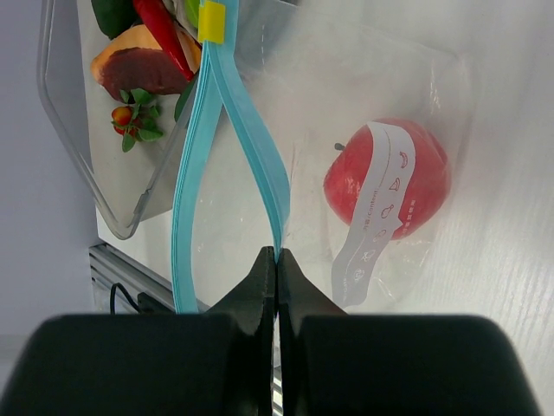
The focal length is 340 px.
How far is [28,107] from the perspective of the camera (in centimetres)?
57.8

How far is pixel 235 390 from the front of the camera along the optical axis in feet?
0.147

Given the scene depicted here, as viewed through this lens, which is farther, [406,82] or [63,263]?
[63,263]

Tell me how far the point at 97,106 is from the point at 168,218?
0.764ft

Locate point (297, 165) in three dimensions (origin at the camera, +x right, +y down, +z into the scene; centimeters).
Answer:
(1.7, -4.7, 34.2)

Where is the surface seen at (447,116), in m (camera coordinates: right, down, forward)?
(0.124, -0.070, 0.248)

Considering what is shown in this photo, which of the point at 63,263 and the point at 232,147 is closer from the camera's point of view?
the point at 232,147

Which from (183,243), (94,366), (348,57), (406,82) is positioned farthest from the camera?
(348,57)

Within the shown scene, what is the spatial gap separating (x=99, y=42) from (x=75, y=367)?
0.610 metres

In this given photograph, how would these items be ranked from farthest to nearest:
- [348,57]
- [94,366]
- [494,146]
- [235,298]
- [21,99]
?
[21,99] > [348,57] > [494,146] > [235,298] > [94,366]

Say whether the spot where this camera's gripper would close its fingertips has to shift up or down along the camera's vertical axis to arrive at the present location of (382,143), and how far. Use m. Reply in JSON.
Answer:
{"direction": "up", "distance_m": 0.060}

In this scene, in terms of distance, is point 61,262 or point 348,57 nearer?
point 348,57

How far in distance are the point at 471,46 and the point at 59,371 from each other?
282mm

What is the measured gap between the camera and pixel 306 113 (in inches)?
12.72

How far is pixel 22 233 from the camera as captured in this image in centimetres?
62.3

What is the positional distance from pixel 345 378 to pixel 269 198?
0.095m

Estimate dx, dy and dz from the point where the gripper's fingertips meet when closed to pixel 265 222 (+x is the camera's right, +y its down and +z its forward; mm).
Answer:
(-15, -7, 235)

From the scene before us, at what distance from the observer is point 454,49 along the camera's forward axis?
237mm

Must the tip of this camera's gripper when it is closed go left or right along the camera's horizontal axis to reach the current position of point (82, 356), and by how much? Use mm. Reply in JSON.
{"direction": "left", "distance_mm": 17}

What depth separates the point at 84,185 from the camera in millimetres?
684

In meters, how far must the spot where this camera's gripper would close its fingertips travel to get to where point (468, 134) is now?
0.182

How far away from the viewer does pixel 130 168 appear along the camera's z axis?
1.731 ft

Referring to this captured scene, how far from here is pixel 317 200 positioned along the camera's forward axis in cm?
33.5

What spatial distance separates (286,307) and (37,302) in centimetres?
78.6

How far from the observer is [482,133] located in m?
0.236

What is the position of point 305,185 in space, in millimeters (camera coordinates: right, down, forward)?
(25, -27, 340)

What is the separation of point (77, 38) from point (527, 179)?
0.654m
